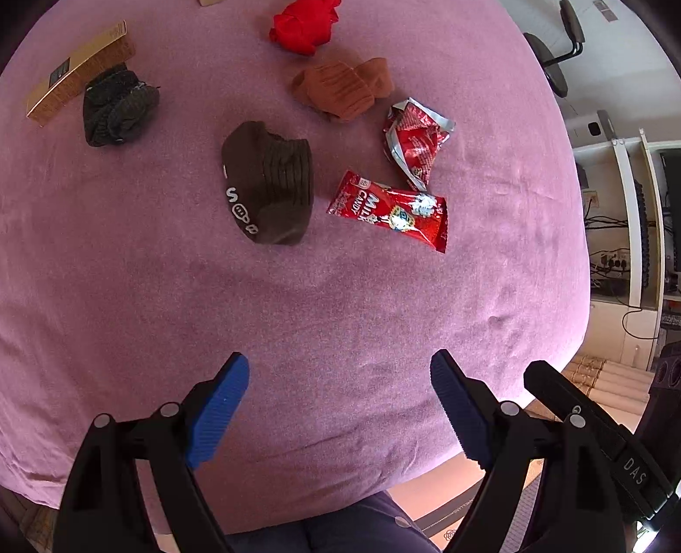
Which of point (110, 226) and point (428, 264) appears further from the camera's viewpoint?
point (428, 264)

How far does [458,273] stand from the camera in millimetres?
237

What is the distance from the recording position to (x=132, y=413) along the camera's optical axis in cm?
14.9

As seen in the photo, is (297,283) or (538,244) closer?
(297,283)

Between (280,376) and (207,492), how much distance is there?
0.490ft

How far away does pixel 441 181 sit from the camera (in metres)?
0.23

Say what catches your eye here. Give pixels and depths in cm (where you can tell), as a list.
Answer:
- crumpled red-and-silver wrapper (415, 139): 19.5 cm
- long tan box (77, 74)
- dark brown sock (271, 185): 16.6 cm
- flat red candy wrapper (389, 209): 19.0 cm

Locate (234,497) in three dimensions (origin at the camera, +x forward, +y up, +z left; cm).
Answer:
(17.4, -20.8, 10.0)

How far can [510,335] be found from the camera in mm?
266

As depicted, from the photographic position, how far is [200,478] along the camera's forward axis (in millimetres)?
165

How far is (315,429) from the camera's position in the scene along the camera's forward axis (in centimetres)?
19.9

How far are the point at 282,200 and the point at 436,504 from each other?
0.86 meters

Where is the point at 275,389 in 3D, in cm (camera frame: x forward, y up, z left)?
(18.8, -8.6, 5.0)

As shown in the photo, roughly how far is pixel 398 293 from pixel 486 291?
0.11 metres

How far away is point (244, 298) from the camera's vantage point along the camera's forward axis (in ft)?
0.59

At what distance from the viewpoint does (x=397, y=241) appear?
0.22 m

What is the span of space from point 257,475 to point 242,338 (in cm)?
13.2

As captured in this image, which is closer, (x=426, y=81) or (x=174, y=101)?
(x=174, y=101)
